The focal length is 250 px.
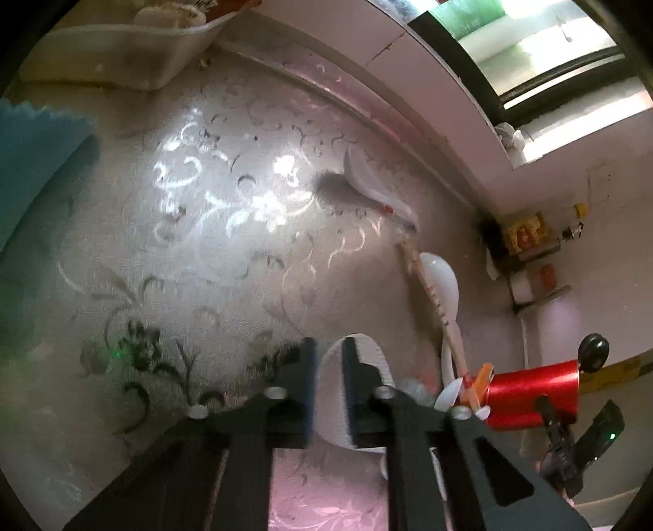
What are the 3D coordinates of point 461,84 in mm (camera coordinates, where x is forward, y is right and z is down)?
(222, 183, -263)

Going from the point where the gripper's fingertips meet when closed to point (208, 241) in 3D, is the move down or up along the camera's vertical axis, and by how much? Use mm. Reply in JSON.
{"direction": "up", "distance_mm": 54}

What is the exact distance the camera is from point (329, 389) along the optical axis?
128 mm

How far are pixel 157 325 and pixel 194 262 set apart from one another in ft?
0.113

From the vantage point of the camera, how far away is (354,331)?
151 mm

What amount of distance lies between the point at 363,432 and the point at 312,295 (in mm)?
85

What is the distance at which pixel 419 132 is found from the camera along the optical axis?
271 millimetres

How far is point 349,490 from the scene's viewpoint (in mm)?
114

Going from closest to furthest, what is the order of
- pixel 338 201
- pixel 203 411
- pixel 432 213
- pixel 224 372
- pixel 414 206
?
pixel 203 411, pixel 224 372, pixel 338 201, pixel 414 206, pixel 432 213

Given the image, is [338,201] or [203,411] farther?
[338,201]

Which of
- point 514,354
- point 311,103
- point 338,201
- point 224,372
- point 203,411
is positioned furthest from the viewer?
point 514,354

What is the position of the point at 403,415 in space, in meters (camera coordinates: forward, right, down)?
(0.068, 0.025, 0.043)

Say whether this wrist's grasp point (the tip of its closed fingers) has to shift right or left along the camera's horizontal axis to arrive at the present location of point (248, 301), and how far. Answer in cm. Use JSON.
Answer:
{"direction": "left", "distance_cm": 3.7}

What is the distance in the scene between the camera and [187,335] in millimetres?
94

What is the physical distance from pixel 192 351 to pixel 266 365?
36 millimetres

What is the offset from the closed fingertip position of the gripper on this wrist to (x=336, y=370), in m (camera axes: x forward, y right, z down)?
(0.001, 0.006, 0.014)

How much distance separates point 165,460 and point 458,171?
440mm

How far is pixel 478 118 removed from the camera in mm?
237

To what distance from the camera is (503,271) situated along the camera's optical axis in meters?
0.468

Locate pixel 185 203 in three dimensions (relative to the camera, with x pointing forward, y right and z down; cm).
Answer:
(10.8, -7.1, -3.8)

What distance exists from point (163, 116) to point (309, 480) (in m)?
0.230

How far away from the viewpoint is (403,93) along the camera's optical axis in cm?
22.4

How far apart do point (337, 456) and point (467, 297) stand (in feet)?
0.824

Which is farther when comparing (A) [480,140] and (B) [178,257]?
(A) [480,140]

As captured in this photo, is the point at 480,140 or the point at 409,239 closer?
the point at 409,239

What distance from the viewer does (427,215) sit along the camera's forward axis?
0.267 m

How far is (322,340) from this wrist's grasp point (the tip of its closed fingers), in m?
0.004
